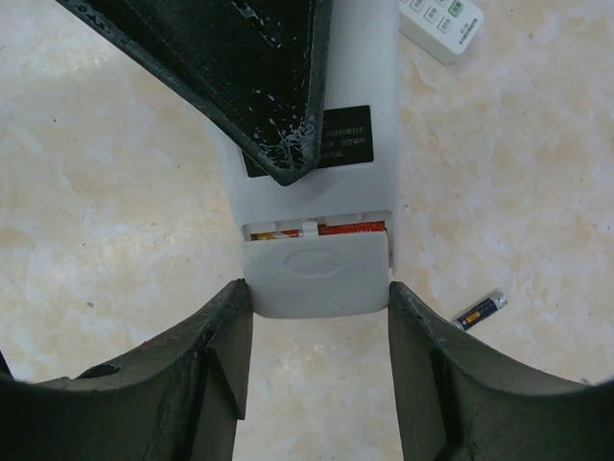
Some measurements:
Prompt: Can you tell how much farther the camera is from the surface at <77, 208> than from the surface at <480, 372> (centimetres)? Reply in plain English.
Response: It's 19 cm deeper.

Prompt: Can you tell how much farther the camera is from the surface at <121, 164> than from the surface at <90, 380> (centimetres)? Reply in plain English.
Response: It's 19 cm deeper.

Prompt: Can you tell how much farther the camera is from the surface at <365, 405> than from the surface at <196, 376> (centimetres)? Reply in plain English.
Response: It's 20 cm deeper.

